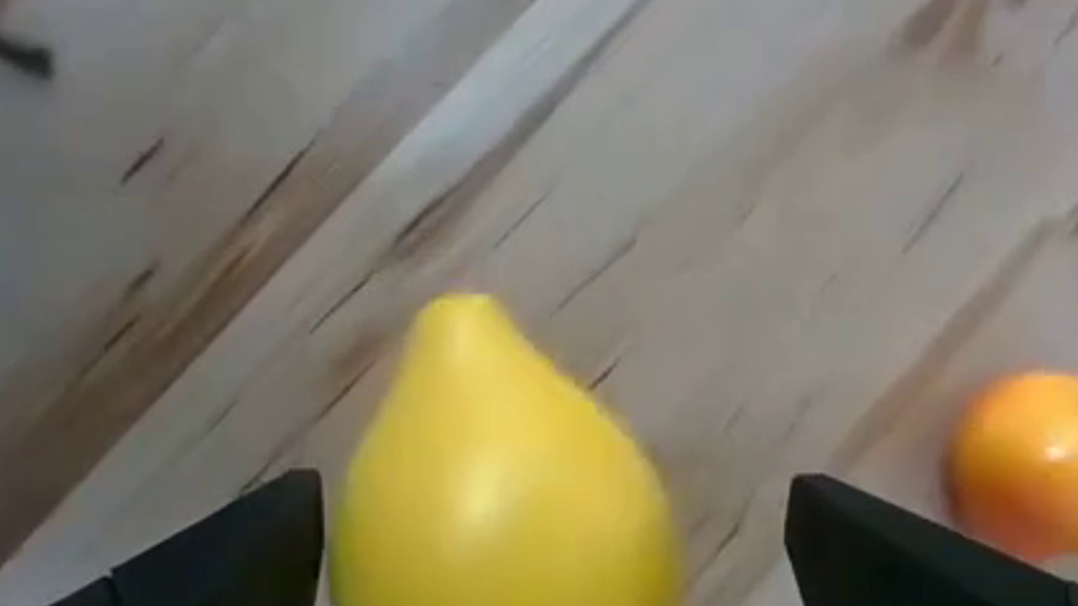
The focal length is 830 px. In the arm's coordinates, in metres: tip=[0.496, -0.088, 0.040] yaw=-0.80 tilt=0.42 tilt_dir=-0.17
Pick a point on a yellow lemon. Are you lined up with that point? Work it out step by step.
Yellow lemon: at (504, 533)
Going straight down, the gripper lands at: (554, 517)
Offset right in the picture ≈ -0.013 m
Offset up in the picture ≈ 0.004 m
Picture right, in the arm's axes = (cos(yaw), sin(yaw)) = (cos(-0.80), sin(-0.80)) = (0.697, -0.717)
Picture up, in the arm's axes = (-sin(yaw), cos(yaw)) = (0.717, 0.697)
Move = offset right × picture right + offset up × picture up = -0.013 × (0.697, -0.717) + 0.004 × (0.717, 0.697) = (-0.006, 0.012) m
Target = tip + move = (0.496, -0.088) + (-0.006, 0.012) = (0.490, -0.076) m
Length of the move = √((-0.006)² + 0.012²) = 0.013 m
Lined up (within 0.02 m)? 0.013 < 0.02, so yes
